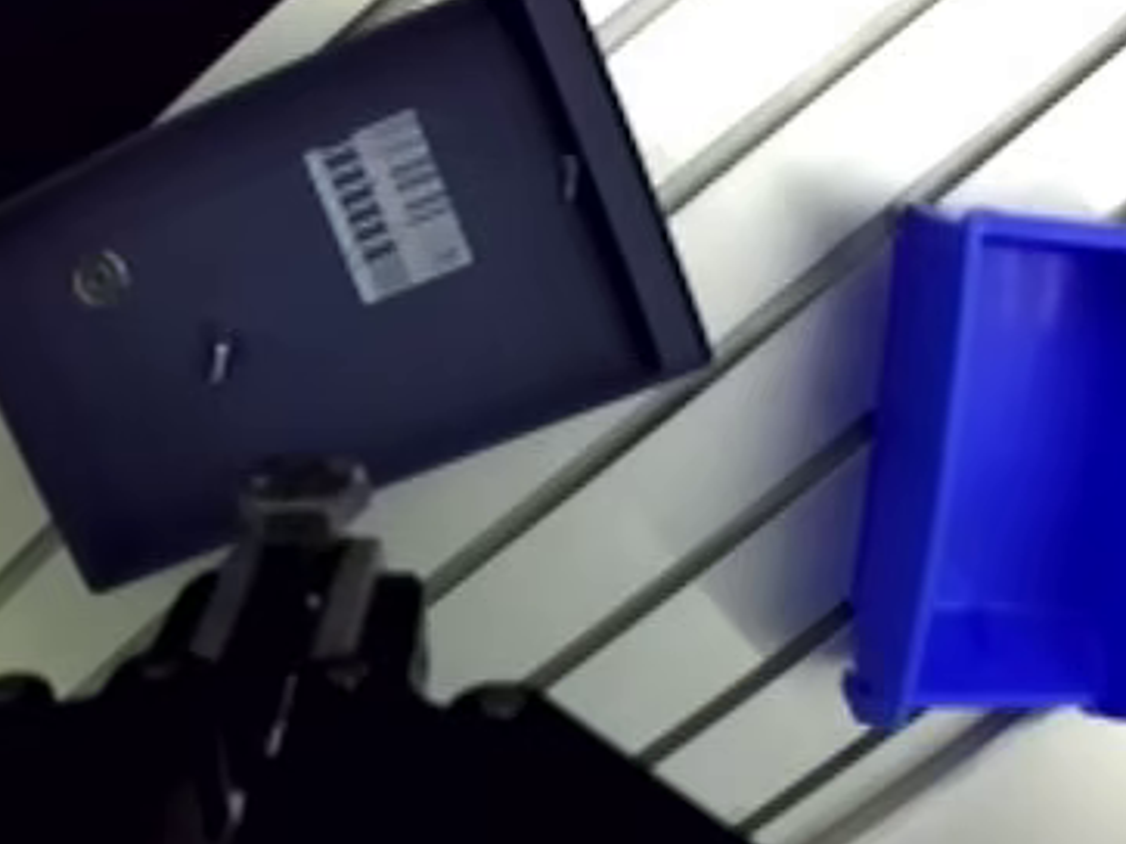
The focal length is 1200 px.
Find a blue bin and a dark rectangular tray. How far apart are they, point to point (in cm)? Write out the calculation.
Blue bin: pixel (1074, 333), depth ≈ 36.6 cm
Dark rectangular tray: pixel (352, 271), depth ≈ 35.7 cm
Difference in the image plane ≈ 23.7 cm
Depth difference = 36.6 - 35.7 = 0.9 cm
Straight-line distance = √(difference in the image plane² + depth difference²) = √(23.7² + 0.9²) = 23.7 cm
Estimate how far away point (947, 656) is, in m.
0.380
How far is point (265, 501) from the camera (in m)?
0.160
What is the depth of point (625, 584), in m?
0.397
